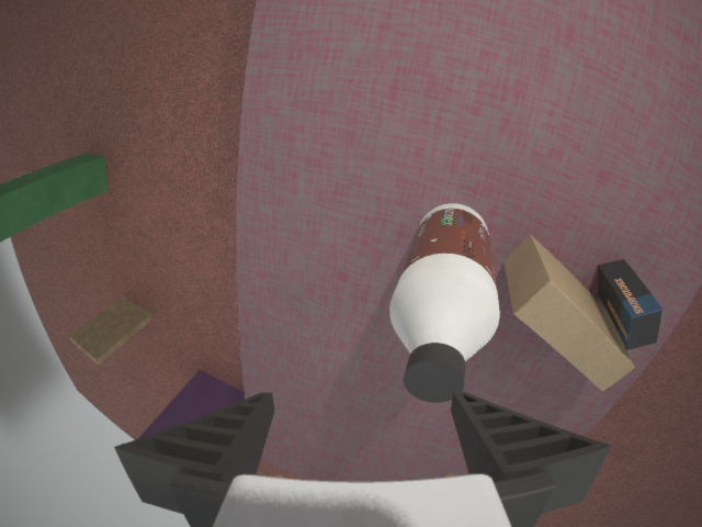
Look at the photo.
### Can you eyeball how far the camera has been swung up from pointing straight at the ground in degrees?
Roughly 33 degrees.

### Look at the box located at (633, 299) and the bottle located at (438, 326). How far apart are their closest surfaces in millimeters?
Roughly 118 millimetres.

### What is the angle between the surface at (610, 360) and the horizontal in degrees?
Roughly 0 degrees.

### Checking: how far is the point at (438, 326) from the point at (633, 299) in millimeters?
Roughly 190 millimetres.

